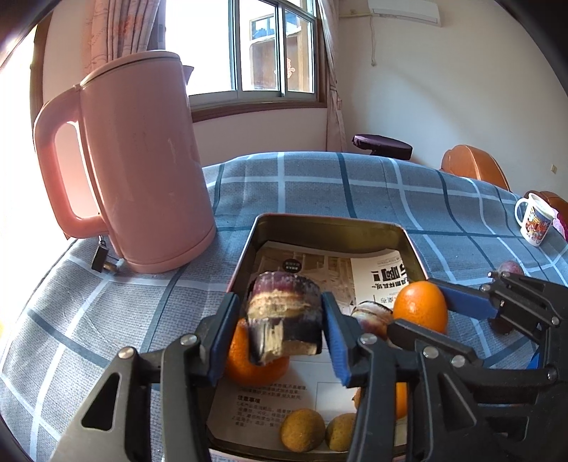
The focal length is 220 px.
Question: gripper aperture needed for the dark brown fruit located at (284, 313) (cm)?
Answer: About 3.7 cm.

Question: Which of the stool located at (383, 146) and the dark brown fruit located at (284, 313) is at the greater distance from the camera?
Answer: Looks like the stool.

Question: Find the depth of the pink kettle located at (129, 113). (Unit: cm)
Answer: It's 13.3 cm away.

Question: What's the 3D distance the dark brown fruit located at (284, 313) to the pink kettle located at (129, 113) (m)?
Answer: It's about 0.203 m.

